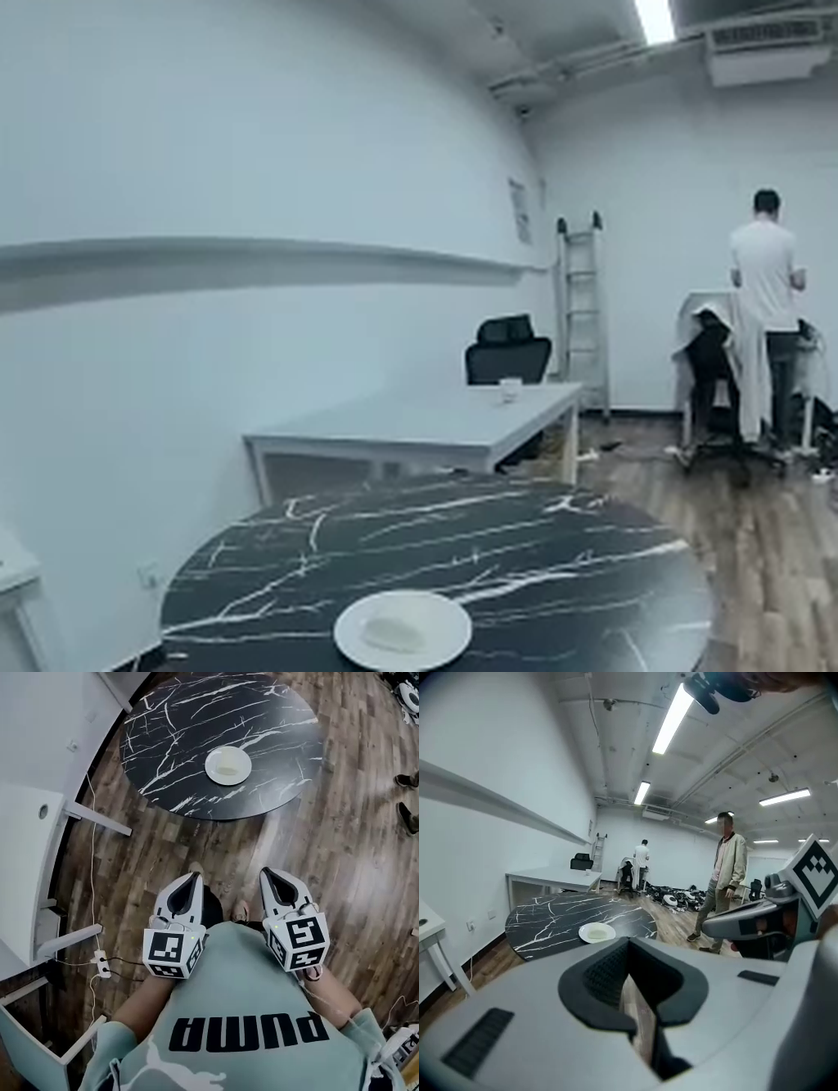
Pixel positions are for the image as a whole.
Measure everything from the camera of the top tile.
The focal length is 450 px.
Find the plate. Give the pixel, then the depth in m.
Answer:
[400, 632], 0.436 m

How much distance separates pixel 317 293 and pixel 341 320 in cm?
18.6

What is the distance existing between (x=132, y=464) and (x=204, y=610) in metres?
0.949

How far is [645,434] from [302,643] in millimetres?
3844

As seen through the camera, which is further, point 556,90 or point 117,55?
point 556,90

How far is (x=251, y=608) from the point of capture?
0.489m

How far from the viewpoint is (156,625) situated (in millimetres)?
1137

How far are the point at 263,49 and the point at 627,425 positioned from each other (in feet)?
12.377

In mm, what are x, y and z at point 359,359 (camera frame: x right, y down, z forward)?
(-284, 112, 2223)

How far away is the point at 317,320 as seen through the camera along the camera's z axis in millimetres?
2020

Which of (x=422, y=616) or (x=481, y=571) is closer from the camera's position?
(x=422, y=616)

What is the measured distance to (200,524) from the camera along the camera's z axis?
4.477 ft

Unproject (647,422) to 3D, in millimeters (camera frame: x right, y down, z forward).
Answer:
(2053, 668, 4031)

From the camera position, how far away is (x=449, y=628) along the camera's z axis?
44.2 cm

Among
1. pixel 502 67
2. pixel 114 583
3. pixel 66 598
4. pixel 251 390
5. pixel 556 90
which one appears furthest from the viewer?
pixel 556 90

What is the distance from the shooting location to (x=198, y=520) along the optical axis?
1355 mm

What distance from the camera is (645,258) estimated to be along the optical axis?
13.727 ft

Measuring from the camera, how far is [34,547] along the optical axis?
868mm
